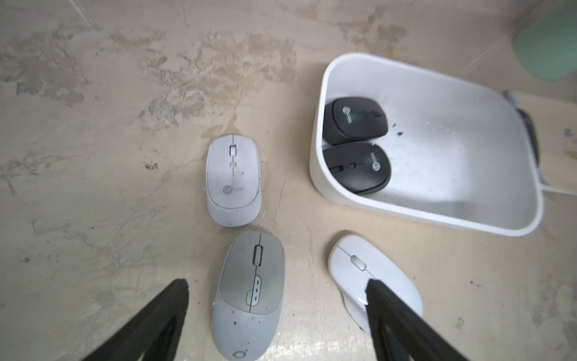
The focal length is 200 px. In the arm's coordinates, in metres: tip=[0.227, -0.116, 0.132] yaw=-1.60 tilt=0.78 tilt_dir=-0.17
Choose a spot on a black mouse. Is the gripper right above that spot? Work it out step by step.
Black mouse: pixel (355, 118)
Spot straight below the gripper: (265, 267)
Gap right in the picture ≈ 0.102 m
Gap up in the picture ≈ 0.147 m
Picture right, in the arm's axes = (cos(yaw), sin(yaw)) = (cos(-1.60), sin(-1.60)) = (-0.029, -1.000)
Picture up, in the arm's axes = (-sin(yaw), cos(yaw)) = (1.000, -0.029)
Move = gap right · picture right + gap up · picture up = 0.102 · (-0.029, -1.000) + 0.147 · (1.000, -0.029) = (0.144, -0.106) m
Goal = tip + move = (0.227, -0.116) + (0.144, -0.106) = (0.371, -0.222) m
Distance to move = √(0.144² + (-0.106)²) = 0.179 m
Lined up (within 0.02 m)? 0.179 ≥ 0.02, so no
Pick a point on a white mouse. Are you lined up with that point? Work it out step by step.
White mouse: pixel (233, 167)
Spot straight below the gripper: (265, 267)
Gap right in the picture ≈ -0.035 m
Gap up in the picture ≈ 0.088 m
Picture right, in the arm's axes = (cos(yaw), sin(yaw)) = (cos(-1.60), sin(-1.60)) = (-0.029, -1.000)
Picture up, in the arm's axes = (-sin(yaw), cos(yaw)) = (1.000, -0.029)
Move = gap right · picture right + gap up · picture up = -0.035 · (-0.029, -1.000) + 0.088 · (1.000, -0.029) = (0.089, 0.032) m
Goal = tip + move = (0.227, -0.116) + (0.089, 0.032) = (0.316, -0.084) m
Distance to move = √(0.089² + 0.032²) = 0.095 m
Lined up (within 0.02 m)? 0.095 ≥ 0.02, so no
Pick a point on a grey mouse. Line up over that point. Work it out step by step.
Grey mouse: pixel (249, 295)
Spot straight below the gripper: (265, 267)
Gap right in the picture ≈ -0.014 m
Gap up in the picture ≈ -0.020 m
Picture right, in the arm's axes = (cos(yaw), sin(yaw)) = (cos(-1.60), sin(-1.60)) = (-0.029, -1.000)
Picture up, in the arm's axes = (-sin(yaw), cos(yaw)) = (1.000, -0.029)
Move = gap right · picture right + gap up · picture up = -0.014 · (-0.029, -1.000) + (-0.020) · (1.000, -0.029) = (-0.020, 0.015) m
Goal = tip + move = (0.227, -0.116) + (-0.020, 0.015) = (0.207, -0.101) m
Distance to move = √((-0.020)² + 0.015²) = 0.025 m
Lined up to begin with (within 0.02 m)? 0.025 ≥ 0.02, so no
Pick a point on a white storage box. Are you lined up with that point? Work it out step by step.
White storage box: pixel (455, 144)
Spot straight below the gripper: (265, 267)
Gap right in the picture ≈ 0.265 m
Gap up in the picture ≈ 0.140 m
Picture right, in the arm's axes = (cos(yaw), sin(yaw)) = (cos(-1.60), sin(-1.60)) = (-0.029, -1.000)
Picture up, in the arm's axes = (-sin(yaw), cos(yaw)) = (1.000, -0.029)
Move = gap right · picture right + gap up · picture up = 0.265 · (-0.029, -1.000) + 0.140 · (1.000, -0.029) = (0.132, -0.269) m
Goal = tip + move = (0.227, -0.116) + (0.132, -0.269) = (0.359, -0.385) m
Distance to move = √(0.132² + (-0.269)²) = 0.300 m
Lined up (within 0.02 m)? 0.300 ≥ 0.02, so no
